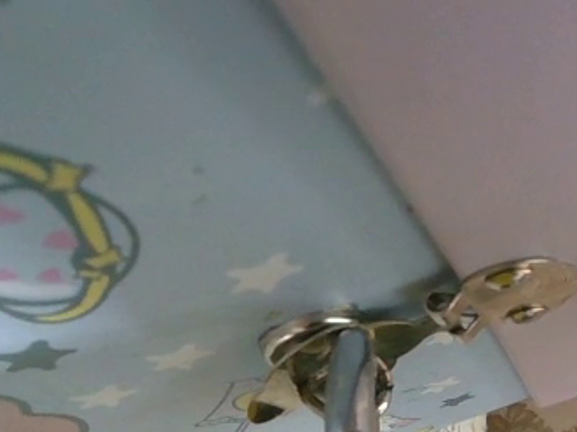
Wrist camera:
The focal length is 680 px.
<question>Find the distance between the surface at (354, 209) and the camera. Give it in cm. Leave out the unit.</question>
<answer>6.0</answer>
<question>Find the distance between the surface at (433, 267) and the camera. Give it in cm. Leave out the unit.</question>
<answer>7.2</answer>
<question>Find the distance between the surface at (276, 312) and the camera. Give it in cm. Leave out the unit.</question>
<answer>7.4</answer>
<question>Find the distance between the surface at (312, 234) and the camera. Give it in cm. Leave out the unit.</question>
<answer>6.2</answer>
<question>Find the distance between the surface at (502, 215) and the camera. Give it in cm. Leave out the unit.</question>
<answer>6.4</answer>
<question>Find the distance between the surface at (393, 232) and the camera. Give it in cm. Leave out the unit.</question>
<answer>6.5</answer>
